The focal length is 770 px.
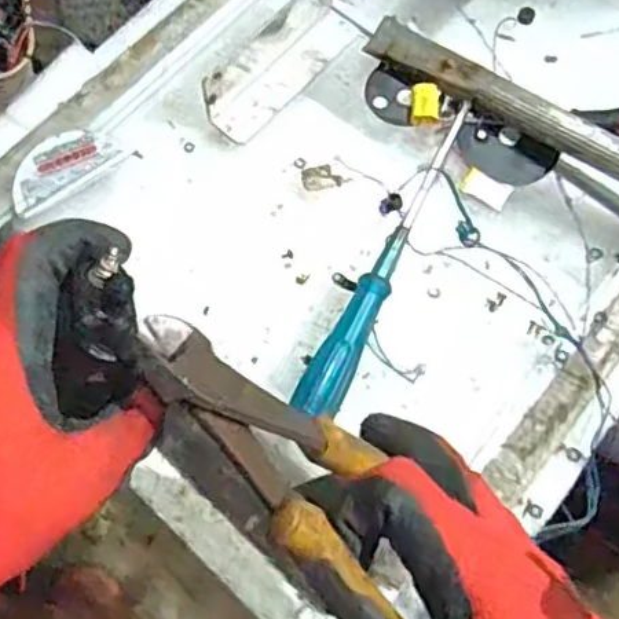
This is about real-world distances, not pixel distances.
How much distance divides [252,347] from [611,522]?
0.421 meters

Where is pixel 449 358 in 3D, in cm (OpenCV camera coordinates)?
(8.8, 2.9, 49.8)

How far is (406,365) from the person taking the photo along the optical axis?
1.620ft

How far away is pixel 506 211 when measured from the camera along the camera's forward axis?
519 millimetres

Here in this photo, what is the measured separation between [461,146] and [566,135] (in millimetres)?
68

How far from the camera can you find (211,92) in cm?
50.2

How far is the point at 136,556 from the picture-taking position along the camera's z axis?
1.490 feet

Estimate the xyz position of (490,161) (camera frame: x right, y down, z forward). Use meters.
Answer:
(0.124, -0.102, 0.526)

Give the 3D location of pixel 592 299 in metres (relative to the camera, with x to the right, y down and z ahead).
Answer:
(0.181, -0.008, 0.506)

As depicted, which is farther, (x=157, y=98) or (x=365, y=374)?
(x=157, y=98)

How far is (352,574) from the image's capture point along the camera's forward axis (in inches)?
10.75

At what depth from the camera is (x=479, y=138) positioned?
53.0 cm

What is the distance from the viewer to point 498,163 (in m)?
0.526

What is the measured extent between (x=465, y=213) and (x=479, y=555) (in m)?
0.294

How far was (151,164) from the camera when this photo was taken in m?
0.524

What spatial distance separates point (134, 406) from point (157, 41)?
13.95 inches

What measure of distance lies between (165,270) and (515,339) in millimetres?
229

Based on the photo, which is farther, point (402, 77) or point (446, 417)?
point (402, 77)

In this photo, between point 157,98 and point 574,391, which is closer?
point 574,391

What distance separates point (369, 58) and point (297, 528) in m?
0.384

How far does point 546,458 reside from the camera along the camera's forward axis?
485 millimetres
